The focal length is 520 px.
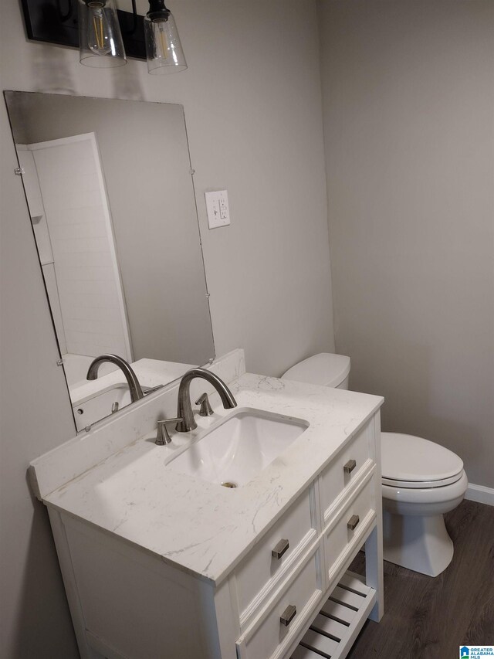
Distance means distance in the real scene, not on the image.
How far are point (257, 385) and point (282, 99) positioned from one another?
1.13 metres

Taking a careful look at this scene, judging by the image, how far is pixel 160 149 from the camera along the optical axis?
1.53 meters

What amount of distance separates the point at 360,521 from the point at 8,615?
964 mm

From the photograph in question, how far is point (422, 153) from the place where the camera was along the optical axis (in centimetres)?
212

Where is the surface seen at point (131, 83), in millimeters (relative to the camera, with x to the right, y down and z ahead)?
(-315, -669, 1412)

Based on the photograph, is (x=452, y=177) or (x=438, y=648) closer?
(x=438, y=648)

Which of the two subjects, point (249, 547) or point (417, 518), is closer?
point (249, 547)

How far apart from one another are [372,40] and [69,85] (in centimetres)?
142

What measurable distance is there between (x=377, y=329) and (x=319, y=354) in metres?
0.33

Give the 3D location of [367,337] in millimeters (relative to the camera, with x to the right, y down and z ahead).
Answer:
(581, 37, 2492)

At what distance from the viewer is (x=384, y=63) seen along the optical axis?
6.95 feet

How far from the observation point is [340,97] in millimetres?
2266

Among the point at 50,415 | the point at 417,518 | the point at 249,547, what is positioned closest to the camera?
the point at 249,547

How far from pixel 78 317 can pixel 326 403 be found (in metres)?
0.75

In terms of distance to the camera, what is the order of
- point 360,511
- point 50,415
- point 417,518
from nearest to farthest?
point 50,415, point 360,511, point 417,518

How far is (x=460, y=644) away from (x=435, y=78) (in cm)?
202

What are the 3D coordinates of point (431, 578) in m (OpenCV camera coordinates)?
(0.70, 0.94, 1.95)

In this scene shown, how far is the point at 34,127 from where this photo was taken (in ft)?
3.79

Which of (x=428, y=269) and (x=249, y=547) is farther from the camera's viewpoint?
(x=428, y=269)

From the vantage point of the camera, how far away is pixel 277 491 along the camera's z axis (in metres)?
1.16

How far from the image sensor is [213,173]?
1.73 metres

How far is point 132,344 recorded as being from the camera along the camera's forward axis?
1457mm

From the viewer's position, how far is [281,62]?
2006 mm
